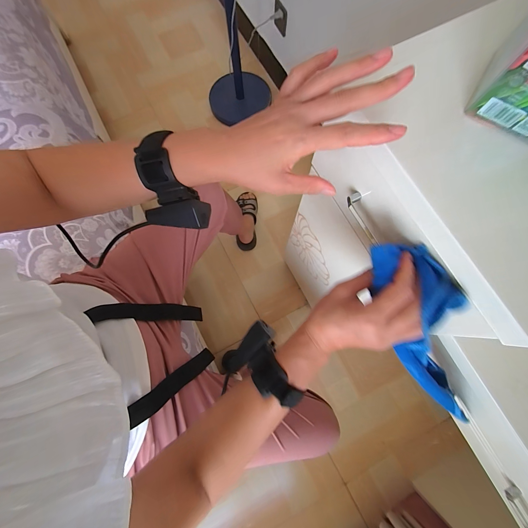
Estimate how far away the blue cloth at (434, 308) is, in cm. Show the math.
Endpoints: (372, 246), (467, 421)
Actual span ≈ 22.5 cm
Span in the image = sqrt((467 - 372)^2 + (421 - 246)^2) = 199 px
Focal length ≈ 250 px
Distance = focal length * actual span / span in the image = 250 * 22.5 / 199 = 28.3 cm
